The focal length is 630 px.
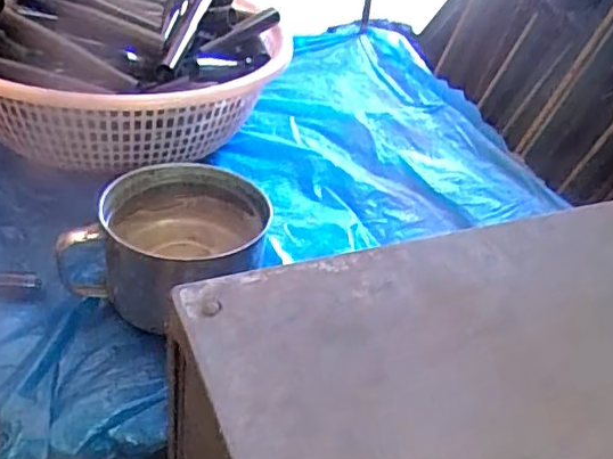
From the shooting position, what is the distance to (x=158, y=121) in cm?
61.8

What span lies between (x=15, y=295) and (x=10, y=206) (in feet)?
0.42

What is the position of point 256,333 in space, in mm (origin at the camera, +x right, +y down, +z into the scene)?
(-26, 54, 327)

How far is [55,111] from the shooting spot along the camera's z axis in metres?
0.59

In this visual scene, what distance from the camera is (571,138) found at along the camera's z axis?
1254 mm

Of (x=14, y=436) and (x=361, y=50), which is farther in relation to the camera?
(x=361, y=50)

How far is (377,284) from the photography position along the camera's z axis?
0.37 meters

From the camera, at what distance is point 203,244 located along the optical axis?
573 mm

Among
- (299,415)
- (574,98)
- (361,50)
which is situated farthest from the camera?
(574,98)

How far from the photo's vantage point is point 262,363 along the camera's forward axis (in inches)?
12.34

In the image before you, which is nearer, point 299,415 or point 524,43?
point 299,415

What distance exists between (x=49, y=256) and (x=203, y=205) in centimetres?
14.8

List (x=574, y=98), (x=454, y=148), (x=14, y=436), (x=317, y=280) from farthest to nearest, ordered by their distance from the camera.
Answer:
(x=574, y=98) → (x=454, y=148) → (x=14, y=436) → (x=317, y=280)

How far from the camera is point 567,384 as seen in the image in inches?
12.84

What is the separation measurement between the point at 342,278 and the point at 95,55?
0.40m

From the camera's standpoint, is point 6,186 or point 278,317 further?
point 6,186

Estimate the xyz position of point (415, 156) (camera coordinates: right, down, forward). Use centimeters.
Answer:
(13.4, -9.0, 79.5)

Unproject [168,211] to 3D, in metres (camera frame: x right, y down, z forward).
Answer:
(-0.126, -0.017, 0.570)

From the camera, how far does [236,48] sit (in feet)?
2.38

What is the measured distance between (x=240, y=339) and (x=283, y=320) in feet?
0.09

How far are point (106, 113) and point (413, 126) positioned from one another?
0.43 m

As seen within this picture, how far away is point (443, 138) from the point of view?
84.8 cm

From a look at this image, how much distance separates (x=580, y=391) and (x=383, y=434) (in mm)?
109
